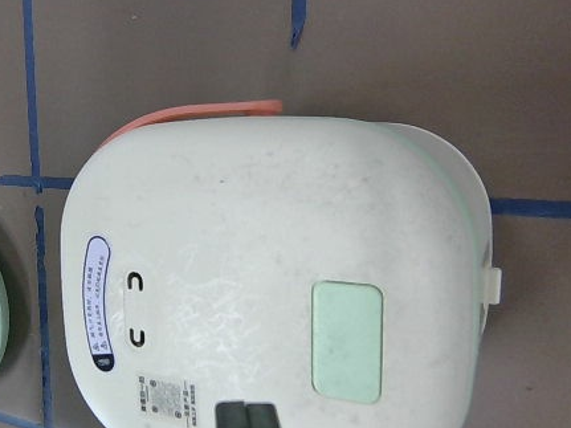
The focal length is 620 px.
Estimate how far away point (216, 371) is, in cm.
25.2
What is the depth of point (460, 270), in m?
0.216
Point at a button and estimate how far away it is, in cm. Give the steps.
Location: (346, 308)
Opposite edges: (345, 398), (348, 282)
Apparent size = √((348 - 345)² + (398 - 282)²) = 116 px
True size ≈ 4.4 cm
Distance = focal length × true size / apparent size = 620 × 4.4 / 116 = 23.5 cm
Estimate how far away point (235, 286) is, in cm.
24.2
